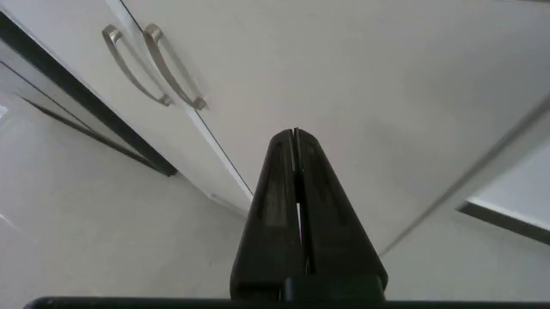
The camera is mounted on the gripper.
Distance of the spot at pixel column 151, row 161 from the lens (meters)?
Roughly 0.929 m.

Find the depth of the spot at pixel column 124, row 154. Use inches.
Roughly 43.1 in.

